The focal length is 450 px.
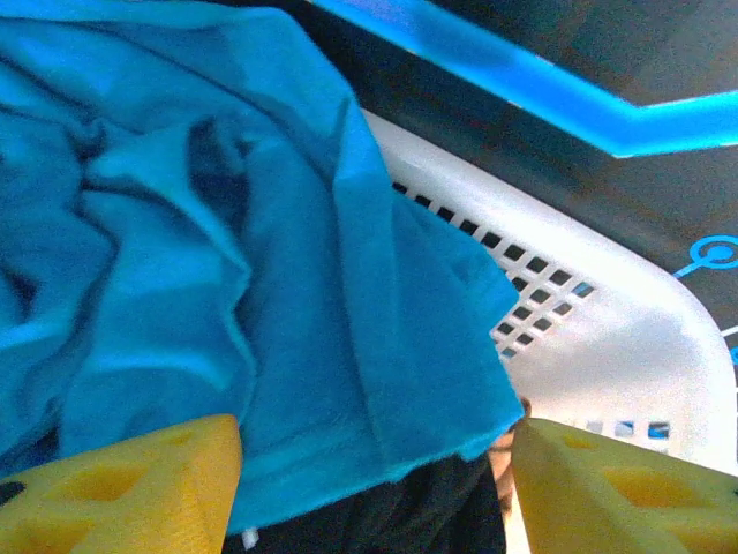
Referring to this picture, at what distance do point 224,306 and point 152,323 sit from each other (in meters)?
0.021

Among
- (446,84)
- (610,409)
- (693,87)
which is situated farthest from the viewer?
(610,409)

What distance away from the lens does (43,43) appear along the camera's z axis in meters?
0.159

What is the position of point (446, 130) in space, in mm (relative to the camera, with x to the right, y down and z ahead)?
(28, -53, 163)

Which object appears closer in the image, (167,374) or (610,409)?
(167,374)

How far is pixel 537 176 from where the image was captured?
0.529 ft

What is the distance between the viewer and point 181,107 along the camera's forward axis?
0.539 ft

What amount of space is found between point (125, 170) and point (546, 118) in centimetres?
13.6

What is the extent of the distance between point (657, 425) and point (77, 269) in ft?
0.652

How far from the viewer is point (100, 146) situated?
0.541 feet

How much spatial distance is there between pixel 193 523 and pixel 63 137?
14.6cm

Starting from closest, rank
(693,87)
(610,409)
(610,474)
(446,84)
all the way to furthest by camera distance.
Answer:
(610,474) → (693,87) → (446,84) → (610,409)

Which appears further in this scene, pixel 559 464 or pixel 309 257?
pixel 309 257

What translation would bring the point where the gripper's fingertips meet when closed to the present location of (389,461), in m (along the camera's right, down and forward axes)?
(0.004, 0.015, 0.026)

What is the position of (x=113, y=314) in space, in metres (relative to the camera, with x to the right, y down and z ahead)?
(-0.074, 0.011, 0.128)

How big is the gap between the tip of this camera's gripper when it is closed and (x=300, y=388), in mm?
40

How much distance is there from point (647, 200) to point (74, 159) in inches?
7.80

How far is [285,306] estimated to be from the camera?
0.440ft

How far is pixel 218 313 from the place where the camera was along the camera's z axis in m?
0.130

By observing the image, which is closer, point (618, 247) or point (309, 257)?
point (309, 257)

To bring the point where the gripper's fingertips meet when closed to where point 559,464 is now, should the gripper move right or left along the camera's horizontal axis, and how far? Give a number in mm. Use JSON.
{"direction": "right", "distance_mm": 29}

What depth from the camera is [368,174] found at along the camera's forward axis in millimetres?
145

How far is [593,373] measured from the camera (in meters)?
0.180

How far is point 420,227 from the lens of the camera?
0.168m

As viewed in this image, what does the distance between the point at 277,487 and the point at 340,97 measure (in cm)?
12.0

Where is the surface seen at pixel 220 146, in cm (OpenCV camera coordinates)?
(-5.1, -4.5, 15.5)

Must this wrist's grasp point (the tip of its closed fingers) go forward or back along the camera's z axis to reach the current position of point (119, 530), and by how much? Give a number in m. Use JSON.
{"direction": "back", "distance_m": 0.039}
